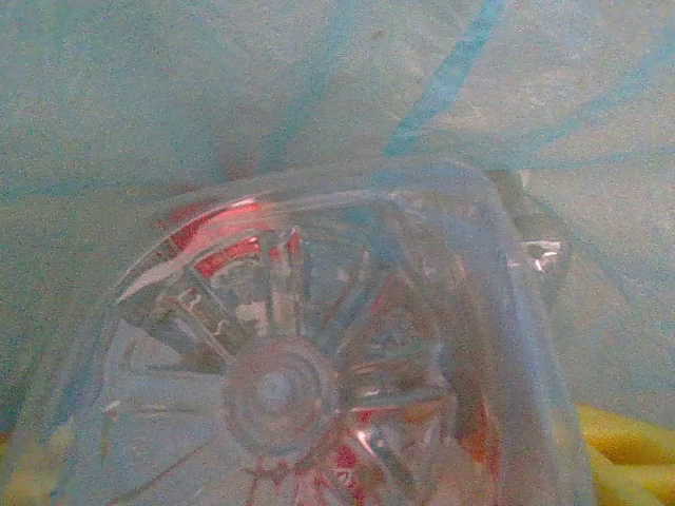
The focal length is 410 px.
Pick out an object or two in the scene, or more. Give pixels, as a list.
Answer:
- blue liner (211, 84)

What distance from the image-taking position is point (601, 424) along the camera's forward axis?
0.241 ft

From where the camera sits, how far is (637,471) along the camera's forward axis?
0.059 m

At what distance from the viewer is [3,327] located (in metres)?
0.141
